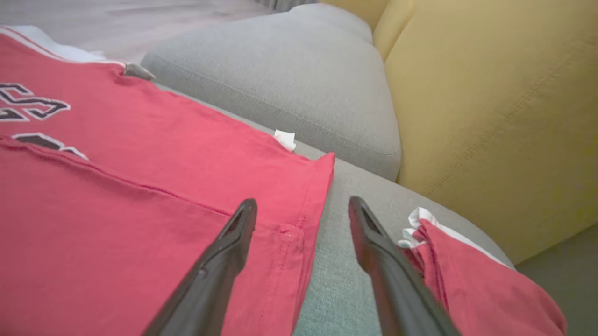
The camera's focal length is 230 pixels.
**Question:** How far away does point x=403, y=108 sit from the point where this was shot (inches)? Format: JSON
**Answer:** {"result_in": 24.6}

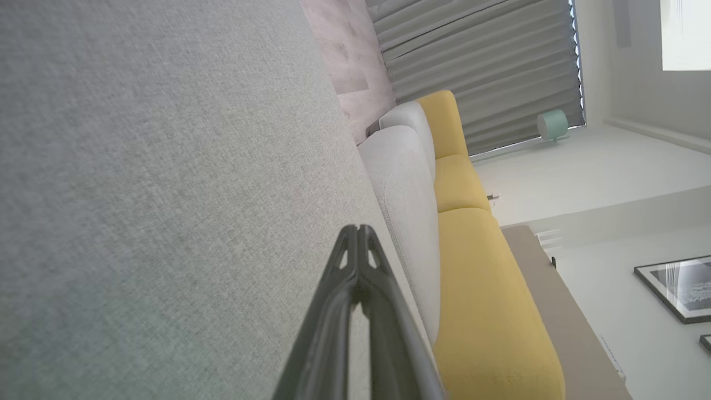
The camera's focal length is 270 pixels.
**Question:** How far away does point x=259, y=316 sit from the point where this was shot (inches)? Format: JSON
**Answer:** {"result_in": 6.4}

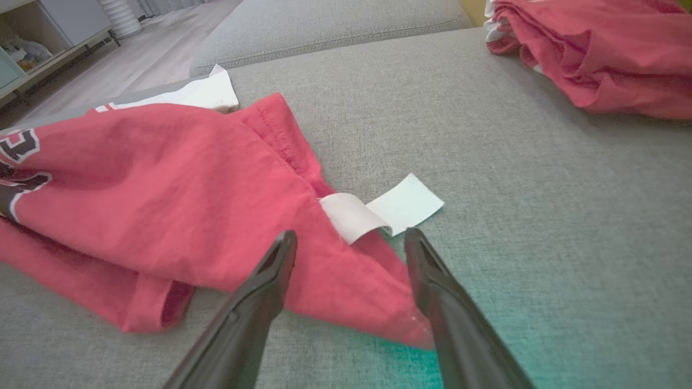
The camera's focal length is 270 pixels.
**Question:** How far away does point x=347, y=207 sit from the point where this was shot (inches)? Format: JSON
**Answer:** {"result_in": 4.8}

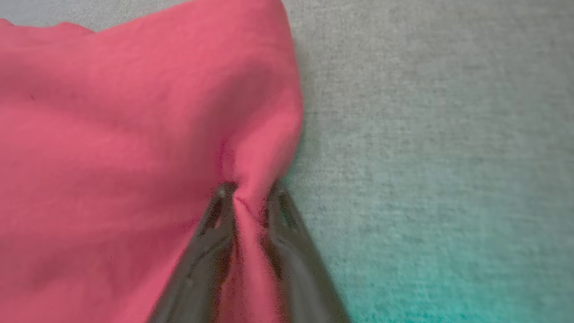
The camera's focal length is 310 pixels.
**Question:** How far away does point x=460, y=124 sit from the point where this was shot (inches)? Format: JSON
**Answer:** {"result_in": 3.9}

